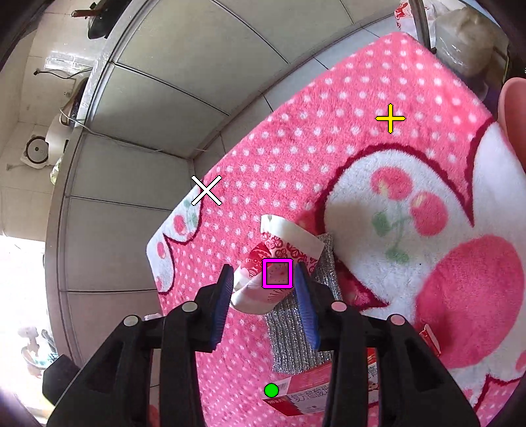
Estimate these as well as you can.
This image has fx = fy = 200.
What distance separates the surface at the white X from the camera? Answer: 24.3 cm.
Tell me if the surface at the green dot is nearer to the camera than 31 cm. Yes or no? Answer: Yes.
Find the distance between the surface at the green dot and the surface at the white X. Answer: 23.9 cm.
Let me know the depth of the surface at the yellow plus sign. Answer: 12.5 cm.
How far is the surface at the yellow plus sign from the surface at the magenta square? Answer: 15.1 cm.
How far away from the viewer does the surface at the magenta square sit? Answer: 13.3 cm.
